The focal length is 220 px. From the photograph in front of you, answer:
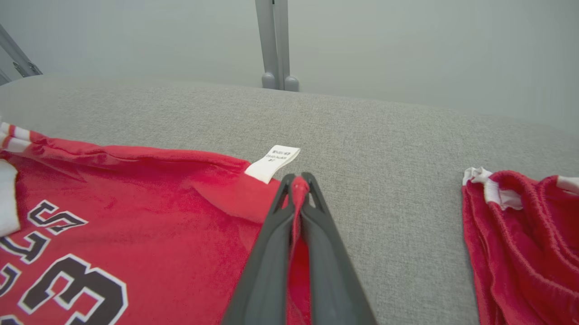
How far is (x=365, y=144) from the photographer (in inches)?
9.67

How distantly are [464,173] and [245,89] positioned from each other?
299 millimetres

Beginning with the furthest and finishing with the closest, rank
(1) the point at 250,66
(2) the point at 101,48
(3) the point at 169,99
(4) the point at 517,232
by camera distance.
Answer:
(2) the point at 101,48 → (1) the point at 250,66 → (3) the point at 169,99 → (4) the point at 517,232

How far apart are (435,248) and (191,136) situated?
259mm

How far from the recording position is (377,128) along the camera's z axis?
0.265m

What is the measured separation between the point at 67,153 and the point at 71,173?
1.77 inches

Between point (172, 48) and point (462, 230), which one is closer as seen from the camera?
point (462, 230)

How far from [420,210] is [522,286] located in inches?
3.05

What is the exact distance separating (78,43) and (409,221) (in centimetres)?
104.9

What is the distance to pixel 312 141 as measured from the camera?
9.77 inches

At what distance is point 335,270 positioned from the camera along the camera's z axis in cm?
6.1

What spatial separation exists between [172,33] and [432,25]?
2.104 ft

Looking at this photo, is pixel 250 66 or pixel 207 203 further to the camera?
pixel 250 66

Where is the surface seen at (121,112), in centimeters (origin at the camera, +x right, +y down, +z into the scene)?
(-22.4, -6.5, 29.5)

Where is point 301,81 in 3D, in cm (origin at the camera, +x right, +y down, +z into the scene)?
(3.5, -21.9, 61.0)

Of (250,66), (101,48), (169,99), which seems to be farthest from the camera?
(101,48)

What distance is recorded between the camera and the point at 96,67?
0.768 metres

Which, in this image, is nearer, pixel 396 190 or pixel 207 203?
pixel 207 203

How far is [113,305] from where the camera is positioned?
5.54 inches

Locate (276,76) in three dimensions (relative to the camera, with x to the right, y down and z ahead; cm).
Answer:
(-3.4, -23.7, 62.8)

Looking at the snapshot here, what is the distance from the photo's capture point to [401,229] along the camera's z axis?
178 mm

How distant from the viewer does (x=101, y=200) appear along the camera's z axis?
0.194m

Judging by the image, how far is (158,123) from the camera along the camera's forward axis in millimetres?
275
